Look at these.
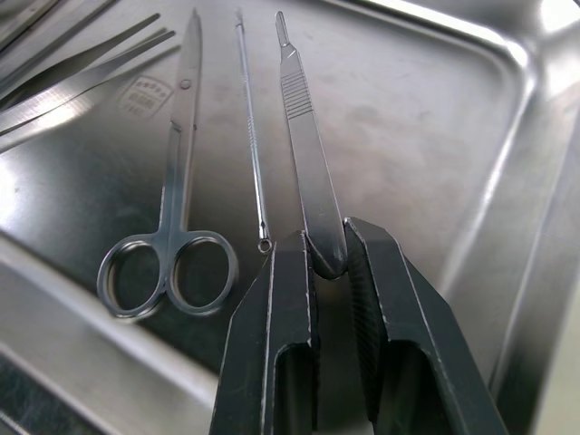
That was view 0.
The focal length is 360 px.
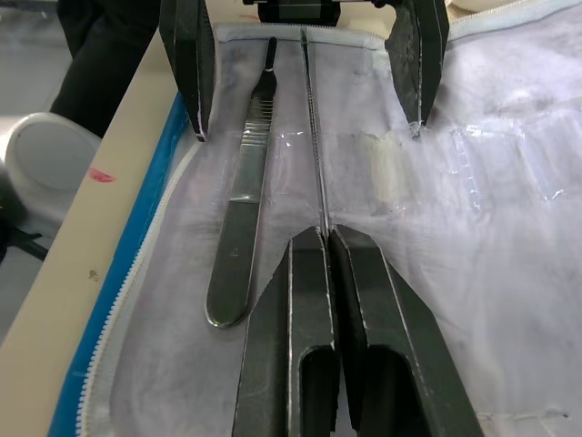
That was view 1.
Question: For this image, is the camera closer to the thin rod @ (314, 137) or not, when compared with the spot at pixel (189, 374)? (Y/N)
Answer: N

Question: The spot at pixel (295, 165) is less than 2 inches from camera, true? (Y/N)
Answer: N

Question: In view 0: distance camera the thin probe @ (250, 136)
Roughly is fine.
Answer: The distance from the camera to the thin probe @ (250, 136) is 5 inches.

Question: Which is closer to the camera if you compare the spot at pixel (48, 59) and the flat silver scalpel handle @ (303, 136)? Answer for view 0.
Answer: For the spot at pixel (48, 59) versus the flat silver scalpel handle @ (303, 136), closer to the camera is the flat silver scalpel handle @ (303, 136).

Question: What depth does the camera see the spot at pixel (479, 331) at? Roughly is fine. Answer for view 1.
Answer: The depth of the spot at pixel (479, 331) is 4 inches.

